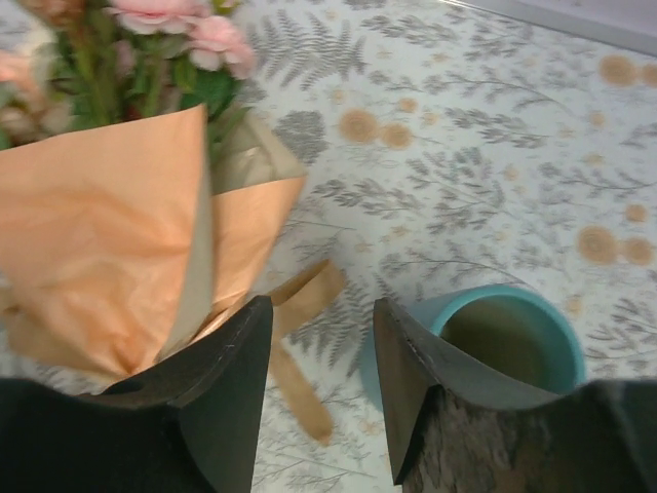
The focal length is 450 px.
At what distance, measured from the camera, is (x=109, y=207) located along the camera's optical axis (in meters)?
0.358

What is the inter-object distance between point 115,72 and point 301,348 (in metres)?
0.299

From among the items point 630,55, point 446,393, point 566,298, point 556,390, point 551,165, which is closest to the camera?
point 446,393

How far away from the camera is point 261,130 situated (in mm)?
428

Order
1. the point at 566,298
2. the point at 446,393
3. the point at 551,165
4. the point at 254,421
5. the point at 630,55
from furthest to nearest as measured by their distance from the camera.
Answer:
1. the point at 630,55
2. the point at 551,165
3. the point at 566,298
4. the point at 254,421
5. the point at 446,393

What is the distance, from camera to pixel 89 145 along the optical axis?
0.349m

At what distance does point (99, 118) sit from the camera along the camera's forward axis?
39.9 cm

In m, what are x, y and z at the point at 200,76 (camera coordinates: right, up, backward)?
(-0.123, 0.163, -0.424)

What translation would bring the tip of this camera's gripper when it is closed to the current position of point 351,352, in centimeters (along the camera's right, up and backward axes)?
(2.3, -7.6, -25.1)

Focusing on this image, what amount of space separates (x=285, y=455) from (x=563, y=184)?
0.370 meters

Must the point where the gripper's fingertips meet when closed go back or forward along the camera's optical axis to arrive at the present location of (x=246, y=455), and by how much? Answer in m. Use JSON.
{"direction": "back", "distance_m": 0.046}

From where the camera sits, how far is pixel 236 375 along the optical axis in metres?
0.091

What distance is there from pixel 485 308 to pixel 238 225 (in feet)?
0.658

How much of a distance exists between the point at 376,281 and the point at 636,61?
0.381 meters

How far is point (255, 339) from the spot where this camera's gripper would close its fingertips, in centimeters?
4.0

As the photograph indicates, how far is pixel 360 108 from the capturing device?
0.461 metres

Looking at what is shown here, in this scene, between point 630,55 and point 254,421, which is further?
point 630,55

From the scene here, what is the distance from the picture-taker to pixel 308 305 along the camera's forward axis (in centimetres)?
39.0

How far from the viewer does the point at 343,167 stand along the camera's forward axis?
1.457 feet

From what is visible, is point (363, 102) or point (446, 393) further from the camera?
point (363, 102)

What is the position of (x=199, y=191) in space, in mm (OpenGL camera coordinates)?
(-99, 42, -340)

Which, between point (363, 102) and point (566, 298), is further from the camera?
point (363, 102)

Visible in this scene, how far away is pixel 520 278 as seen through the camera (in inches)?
16.54

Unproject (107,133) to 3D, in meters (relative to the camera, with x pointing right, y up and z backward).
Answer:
(-0.174, 0.089, -0.346)

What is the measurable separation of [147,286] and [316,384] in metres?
0.167

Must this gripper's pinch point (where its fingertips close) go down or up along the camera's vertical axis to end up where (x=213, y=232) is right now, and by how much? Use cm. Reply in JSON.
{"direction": "up", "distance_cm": 3.1}

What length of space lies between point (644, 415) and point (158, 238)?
1.133ft
